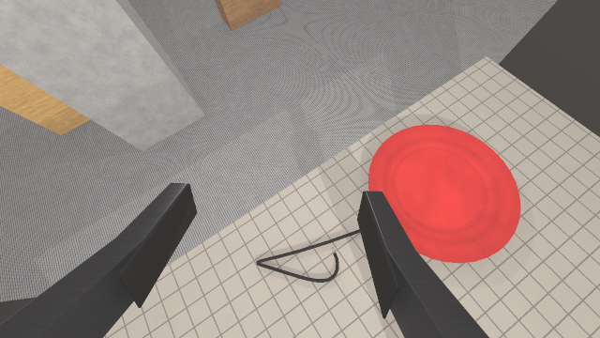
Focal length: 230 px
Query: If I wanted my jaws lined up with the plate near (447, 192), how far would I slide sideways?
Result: Right by 0.254 meters.
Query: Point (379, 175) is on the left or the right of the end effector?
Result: Right.
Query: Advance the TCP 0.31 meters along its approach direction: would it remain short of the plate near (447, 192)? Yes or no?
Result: No.
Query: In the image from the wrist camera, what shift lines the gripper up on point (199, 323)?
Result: Left by 0.145 meters, down by 0.317 meters.
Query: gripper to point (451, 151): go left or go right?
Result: Right.
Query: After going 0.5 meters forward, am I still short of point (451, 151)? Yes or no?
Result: No.
